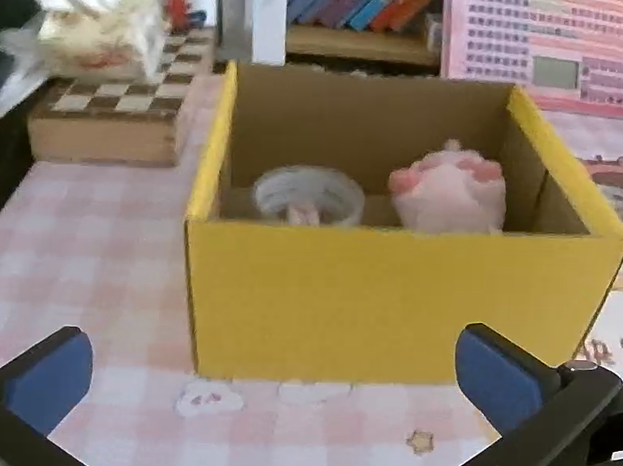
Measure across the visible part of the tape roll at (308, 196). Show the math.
True size: about 8.5 cm
Edge pixels: (250, 193), (364, 197)
Size in the image = sqrt((364 - 250)^2 + (197 - 193)^2) = 114 px
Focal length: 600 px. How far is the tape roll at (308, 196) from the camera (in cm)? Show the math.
Depth = focal length * true size / size in the image = 600 * 8.5 / 114 = 44.7 cm
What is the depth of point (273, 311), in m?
0.31
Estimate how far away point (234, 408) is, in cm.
32.8
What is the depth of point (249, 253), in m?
0.29
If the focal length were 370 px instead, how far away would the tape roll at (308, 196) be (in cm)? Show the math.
Depth = focal length * true size / size in the image = 370 * 8.5 / 114 = 27.6 cm
